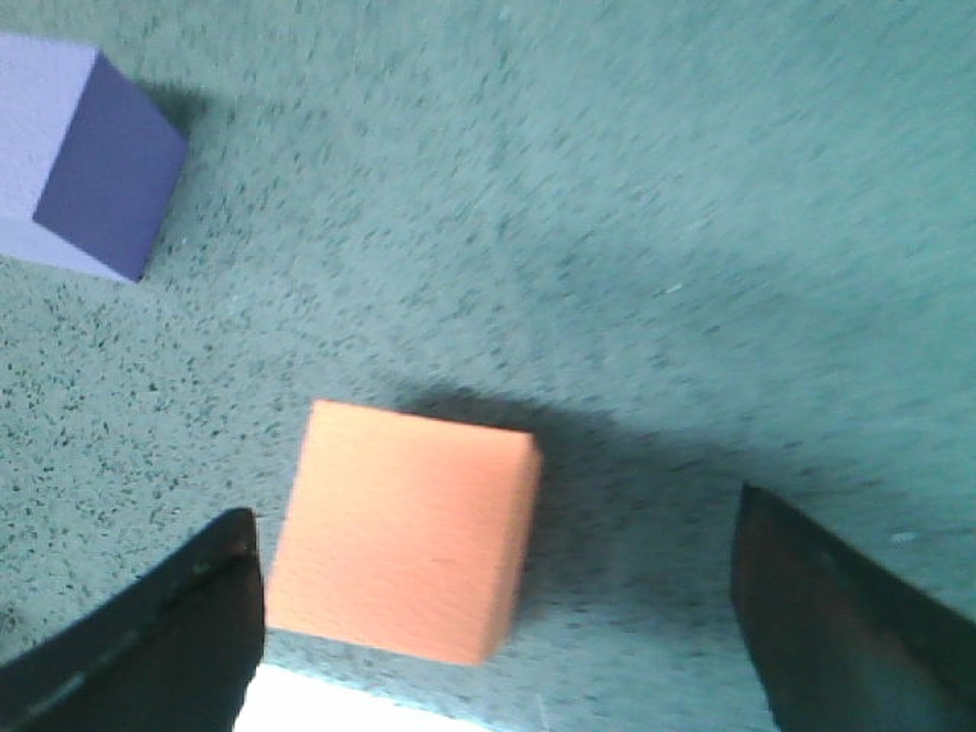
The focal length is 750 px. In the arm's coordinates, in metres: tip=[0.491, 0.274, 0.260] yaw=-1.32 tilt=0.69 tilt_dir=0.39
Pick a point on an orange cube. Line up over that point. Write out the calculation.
Orange cube: pixel (404, 534)
Where the gripper would land: (551, 576)
Error right in the picture ≈ -0.034 m
Error up in the picture ≈ 0.010 m
Picture right, in the arm's axes = (cos(yaw), sin(yaw)) = (cos(-1.32), sin(-1.32)) = (0.248, -0.969)
Picture up, in the arm's axes = (-sin(yaw), cos(yaw)) = (0.969, 0.248)
Move = error right * picture right + error up * picture up = -0.034 * (0.248, -0.969) + 0.010 * (0.969, 0.248) = (0.001, 0.035) m
Target = tip + move = (0.491, 0.274) + (0.001, 0.035) = (0.492, 0.309) m
Distance to move = sqrt(0.001^2 + 0.035^2) = 0.035 m
Lined up to begin with (within 0.02 m)? 0.035 >= 0.02, so no
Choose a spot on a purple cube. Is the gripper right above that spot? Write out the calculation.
Purple cube: pixel (93, 159)
Where the gripper would land: (551, 576)
Error right in the picture ≈ -0.138 m
Error up in the picture ≈ 0.131 m
Picture right, in the arm's axes = (cos(yaw), sin(yaw)) = (cos(-1.32), sin(-1.32)) = (0.248, -0.969)
Picture up, in the arm's axes = (-sin(yaw), cos(yaw)) = (0.969, 0.248)
Move = error right * picture right + error up * picture up = -0.138 * (0.248, -0.969) + 0.131 * (0.969, 0.248) = (0.093, 0.166) m
Target = tip + move = (0.491, 0.274) + (0.093, 0.166) = (0.584, 0.440) m
Distance to move = sqrt(0.093^2 + 0.166^2) = 0.190 m
Lined up (within 0.02 m)? 0.190 >= 0.02, so no
